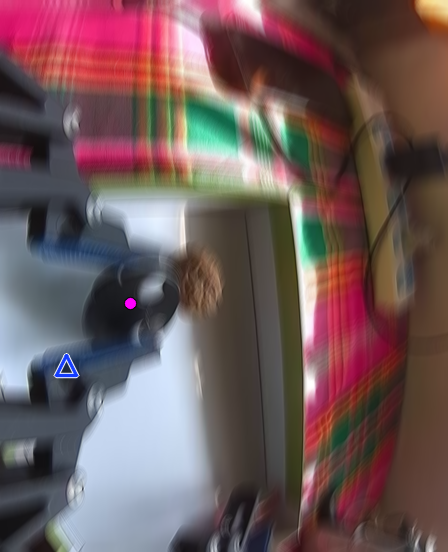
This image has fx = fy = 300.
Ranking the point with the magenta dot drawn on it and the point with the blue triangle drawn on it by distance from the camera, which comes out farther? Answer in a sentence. Farther: the point with the magenta dot drawn on it
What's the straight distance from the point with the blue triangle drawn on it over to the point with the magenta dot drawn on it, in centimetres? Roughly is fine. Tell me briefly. Estimated: 4 centimetres.
